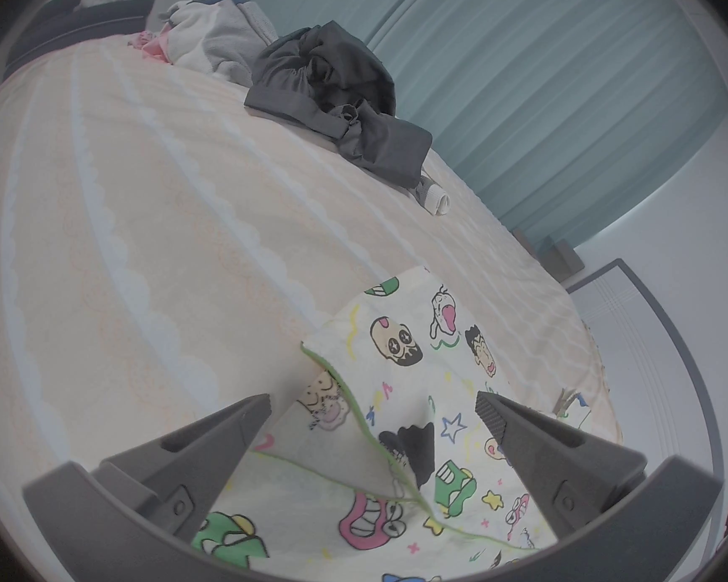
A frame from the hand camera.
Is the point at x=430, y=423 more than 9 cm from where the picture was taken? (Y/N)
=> Y.
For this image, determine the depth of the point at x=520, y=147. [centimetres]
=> About 87.8 cm.
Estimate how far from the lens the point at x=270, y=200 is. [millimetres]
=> About 165 mm.
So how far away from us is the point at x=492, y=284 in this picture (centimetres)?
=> About 36.8 cm.
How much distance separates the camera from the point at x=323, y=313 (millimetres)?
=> About 142 mm.
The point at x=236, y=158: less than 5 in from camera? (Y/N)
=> N.
